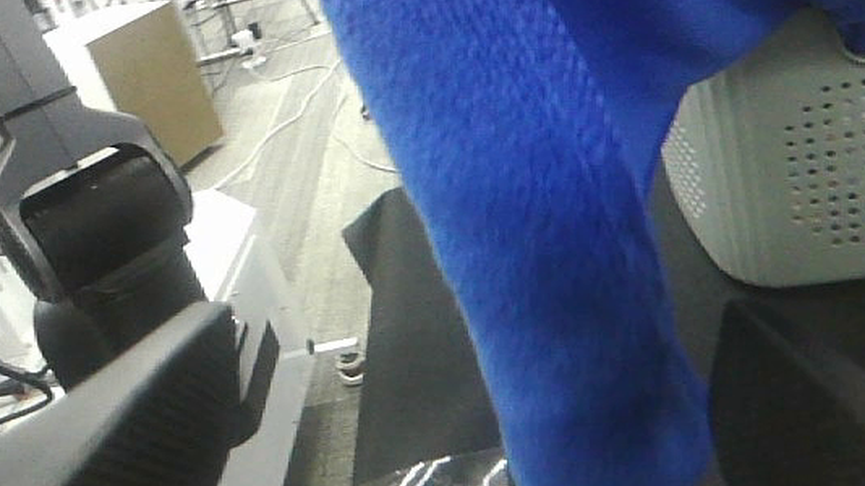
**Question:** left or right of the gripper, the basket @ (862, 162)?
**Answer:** right

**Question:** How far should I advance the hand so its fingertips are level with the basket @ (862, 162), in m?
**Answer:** 0.24 m

